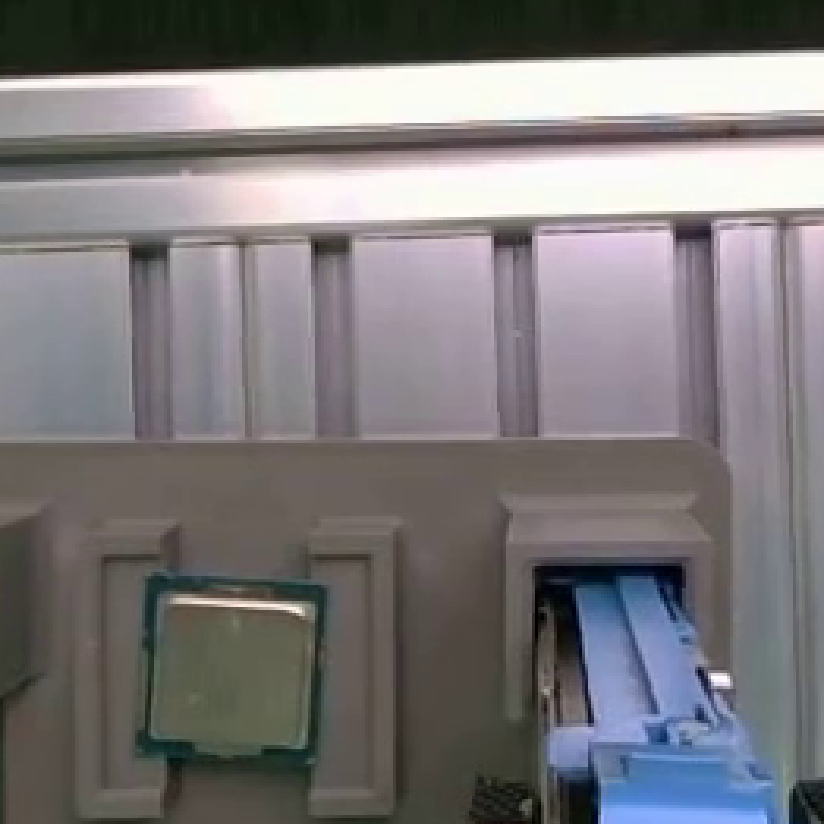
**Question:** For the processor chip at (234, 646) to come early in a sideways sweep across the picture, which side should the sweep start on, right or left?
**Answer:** left

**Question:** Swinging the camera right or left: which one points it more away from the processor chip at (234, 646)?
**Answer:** right

